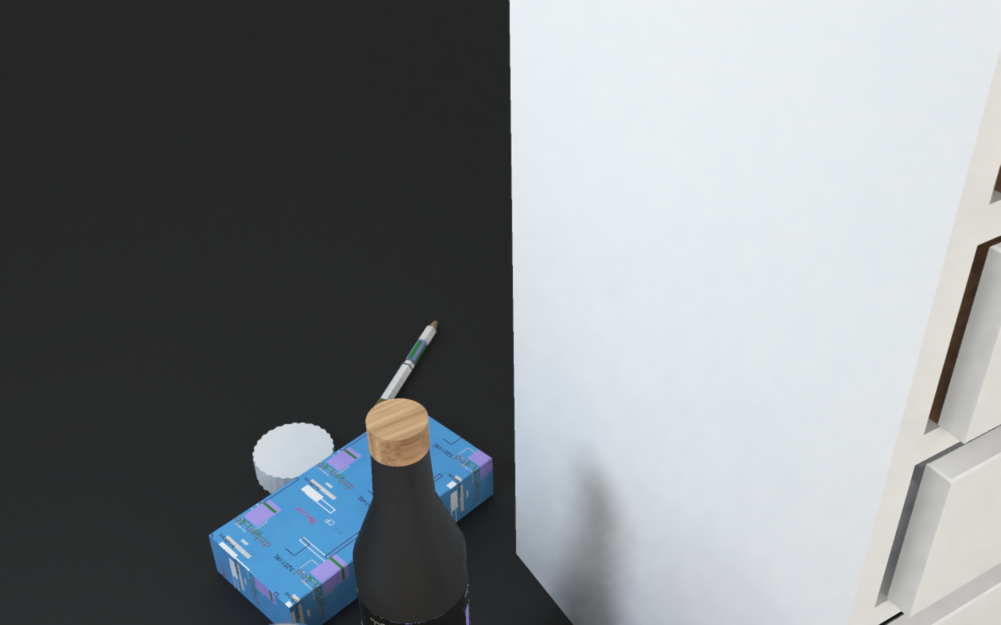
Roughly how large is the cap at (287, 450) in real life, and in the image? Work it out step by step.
True span ~ 5.9 cm
Edge pixels: (256, 471), (321, 428)
Apparent span = sqrt((321 - 256)**2 + (471 - 428)**2) = 78 px
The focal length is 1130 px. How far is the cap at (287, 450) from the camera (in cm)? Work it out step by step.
Distance from the camera = focal length * true span / apparent span = 1130 * 5.9 / 78 = 85.5 cm
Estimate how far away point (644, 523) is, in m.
0.591
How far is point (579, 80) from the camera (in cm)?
50.6
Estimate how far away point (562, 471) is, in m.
0.660
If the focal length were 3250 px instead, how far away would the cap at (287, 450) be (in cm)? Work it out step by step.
Distance from the camera = focal length * true span / apparent span = 3250 * 5.9 / 78 = 245.8 cm
